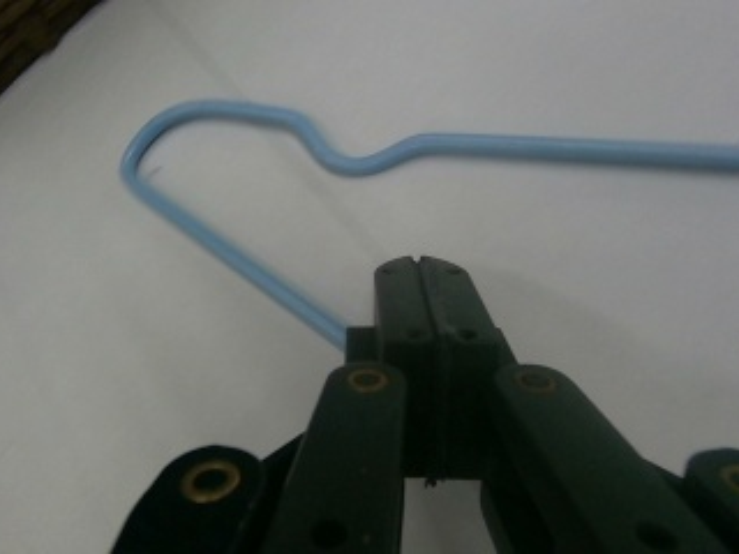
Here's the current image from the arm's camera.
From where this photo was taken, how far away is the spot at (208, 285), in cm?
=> 13.1 cm.
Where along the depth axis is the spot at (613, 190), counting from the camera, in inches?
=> 4.3 in.
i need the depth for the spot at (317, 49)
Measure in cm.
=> 14.2 cm.
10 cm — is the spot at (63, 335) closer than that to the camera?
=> No.
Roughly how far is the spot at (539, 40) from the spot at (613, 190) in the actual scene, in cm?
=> 4.4 cm.
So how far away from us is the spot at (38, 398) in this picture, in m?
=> 0.136 m.
